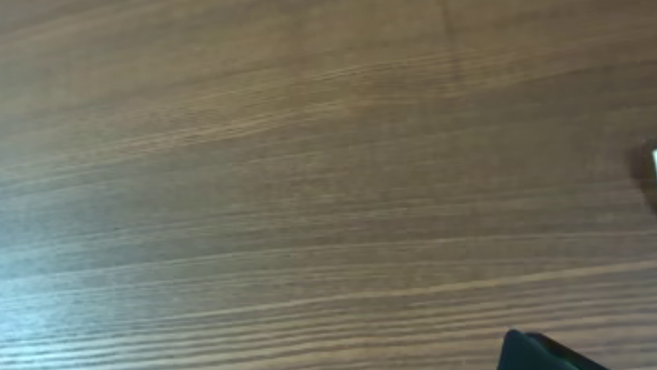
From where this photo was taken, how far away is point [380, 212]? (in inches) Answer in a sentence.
The camera is separated from point [380, 212] by 14.6 inches.
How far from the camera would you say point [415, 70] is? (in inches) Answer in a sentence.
Point [415, 70] has a depth from the camera of 16.0 inches.
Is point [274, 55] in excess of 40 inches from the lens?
No
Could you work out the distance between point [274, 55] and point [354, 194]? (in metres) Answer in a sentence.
Measured in 3D, the distance from point [274, 55] to point [354, 194] is 0.124 metres.
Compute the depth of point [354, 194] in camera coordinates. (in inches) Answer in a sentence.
Point [354, 194] is at a depth of 14.9 inches.
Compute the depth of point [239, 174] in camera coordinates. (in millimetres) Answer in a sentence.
The range from the camera to point [239, 174] is 394 millimetres.
